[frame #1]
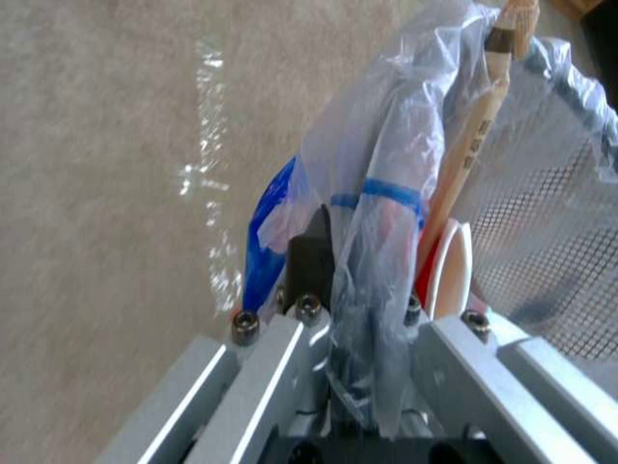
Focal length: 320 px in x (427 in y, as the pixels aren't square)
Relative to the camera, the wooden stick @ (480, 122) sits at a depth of 12.4 cm.
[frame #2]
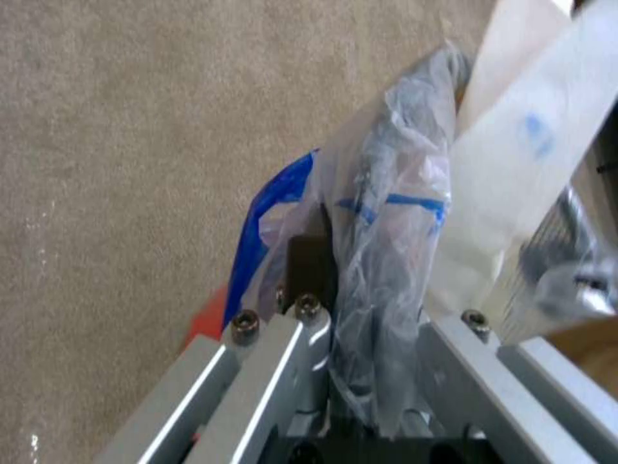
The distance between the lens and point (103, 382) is 35.5 cm.
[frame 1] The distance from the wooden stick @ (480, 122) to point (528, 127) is 4.6 cm.
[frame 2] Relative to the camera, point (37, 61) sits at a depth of 37.7 cm.
